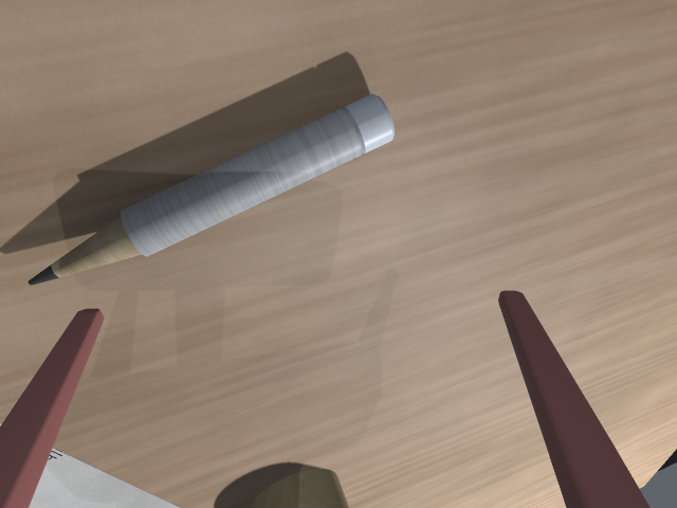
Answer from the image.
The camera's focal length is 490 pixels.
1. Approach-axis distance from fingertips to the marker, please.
Estimated 3.1 cm.
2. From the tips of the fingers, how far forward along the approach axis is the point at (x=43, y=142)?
Approximately 3.0 cm.
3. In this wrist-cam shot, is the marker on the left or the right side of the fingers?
Easy: left.
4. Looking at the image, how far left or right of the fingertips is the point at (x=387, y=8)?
Roughly 2.1 cm to the right.
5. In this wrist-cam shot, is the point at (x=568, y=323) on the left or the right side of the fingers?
Confirmed: right.
